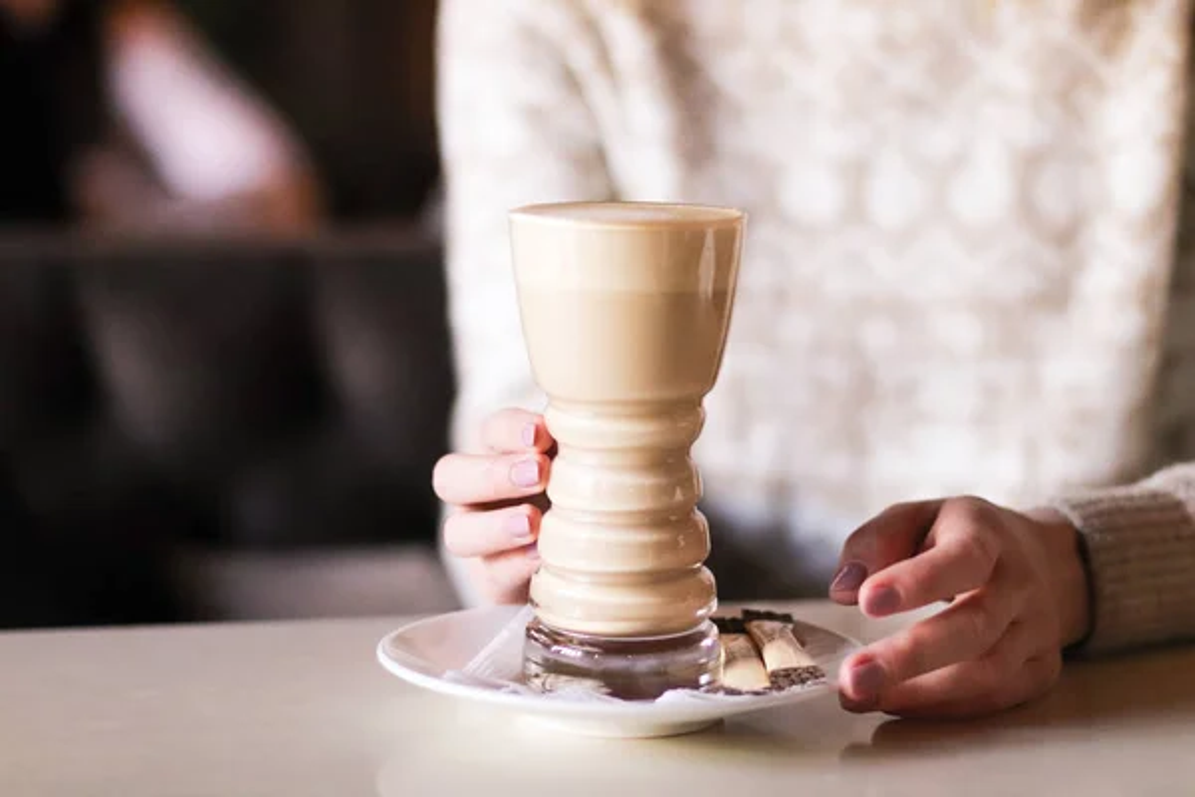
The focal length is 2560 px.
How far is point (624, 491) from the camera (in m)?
0.82
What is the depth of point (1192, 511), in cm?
103.4
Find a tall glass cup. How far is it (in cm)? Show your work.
Position in the image: (626, 435)
Edge pixels: (622, 694), (626, 204)
Size in pixels = √((626 − 622)² + (694 − 204)²) = 490 px
True size ≈ 15.7 cm
Distance from the camera = focal length × true size ÷ size in pixels = 2560 × 15.7 ÷ 490 = 82.0 cm
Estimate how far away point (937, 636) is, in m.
0.85
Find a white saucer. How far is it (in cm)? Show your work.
Position in the image: (578, 718)
Edge pixels: (379, 658), (829, 690)
Size in pixels = √((829 − 379)² + (690 − 658)²) = 451 px
True size ≈ 15.1 cm
Distance from the camera = focal length × true size ÷ size in pixels = 2560 × 15.1 ÷ 451 = 85.7 cm
